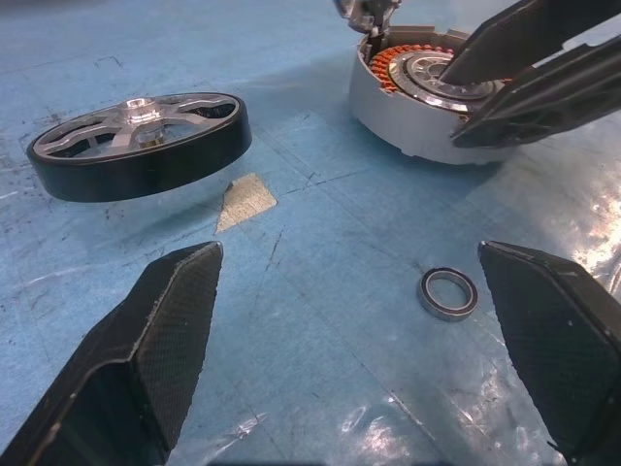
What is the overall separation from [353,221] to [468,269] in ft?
0.156

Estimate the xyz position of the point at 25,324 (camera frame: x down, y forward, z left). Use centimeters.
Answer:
(2.9, 12.2, 9.1)

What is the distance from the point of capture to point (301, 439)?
0.101 meters

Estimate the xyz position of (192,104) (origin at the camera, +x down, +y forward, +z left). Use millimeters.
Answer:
(-56, 164, 50)

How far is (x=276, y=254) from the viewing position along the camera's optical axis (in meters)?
0.145

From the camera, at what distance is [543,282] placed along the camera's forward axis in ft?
0.249

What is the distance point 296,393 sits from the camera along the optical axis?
0.109 m

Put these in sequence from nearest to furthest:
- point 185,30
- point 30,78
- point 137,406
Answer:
point 137,406
point 30,78
point 185,30

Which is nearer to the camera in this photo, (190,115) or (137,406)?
(137,406)

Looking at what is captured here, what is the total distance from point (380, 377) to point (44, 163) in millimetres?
131

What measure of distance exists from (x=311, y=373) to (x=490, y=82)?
159 mm

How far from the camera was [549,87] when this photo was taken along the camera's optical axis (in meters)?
0.124

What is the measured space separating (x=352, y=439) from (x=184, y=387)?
5.0 centimetres

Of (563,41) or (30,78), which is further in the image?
(30,78)

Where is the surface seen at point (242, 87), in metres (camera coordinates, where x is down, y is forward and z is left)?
(-0.089, 0.231, 0.040)

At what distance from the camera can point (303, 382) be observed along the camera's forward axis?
0.367 feet

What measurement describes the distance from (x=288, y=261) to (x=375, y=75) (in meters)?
0.102

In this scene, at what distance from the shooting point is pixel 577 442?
6.6cm

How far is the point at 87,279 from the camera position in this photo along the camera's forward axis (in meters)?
0.135

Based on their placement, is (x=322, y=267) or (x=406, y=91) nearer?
(x=322, y=267)

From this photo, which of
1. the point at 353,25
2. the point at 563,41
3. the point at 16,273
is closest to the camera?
the point at 16,273

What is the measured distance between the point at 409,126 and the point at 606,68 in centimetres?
7.3

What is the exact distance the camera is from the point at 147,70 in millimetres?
244
